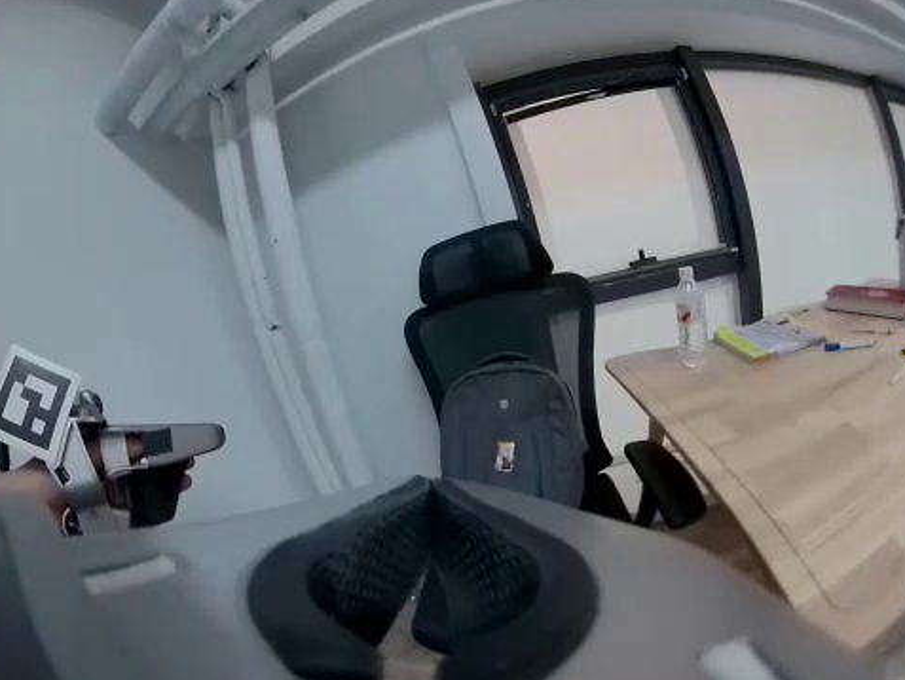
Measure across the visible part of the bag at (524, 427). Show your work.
True size: about 35.5 cm
Edge pixels: (440, 408), (583, 441)
Size in pixels = sqrt((583 - 440)^2 + (441 - 408)^2) = 147 px
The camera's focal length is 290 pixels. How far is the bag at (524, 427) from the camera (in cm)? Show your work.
Depth = focal length * true size / size in pixels = 290 * 35.5 / 147 = 70.0 cm
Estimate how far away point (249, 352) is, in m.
1.11
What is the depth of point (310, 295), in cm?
80.9
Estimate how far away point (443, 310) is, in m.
0.83
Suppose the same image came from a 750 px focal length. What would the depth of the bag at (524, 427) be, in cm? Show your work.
Depth = focal length * true size / size in pixels = 750 * 35.5 / 147 = 181.1 cm
